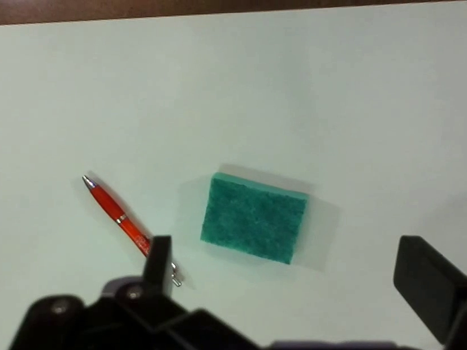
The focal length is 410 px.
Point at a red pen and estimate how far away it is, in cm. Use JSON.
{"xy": [112, 208], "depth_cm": 39.2}
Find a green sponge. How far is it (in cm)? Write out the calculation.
Location: (255, 211)
Edge pixels: (207, 206), (299, 229)
Size in the image = sqrt((299 - 207)^2 + (229 - 206)^2) = 95 px
Physical size ≈ 8.1 cm
Depth = focal length * physical size / size in the image = 410 * 8.1 / 95 = 35.0 cm
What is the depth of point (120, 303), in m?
0.11
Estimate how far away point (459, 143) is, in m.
0.32
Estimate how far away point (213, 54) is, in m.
0.34
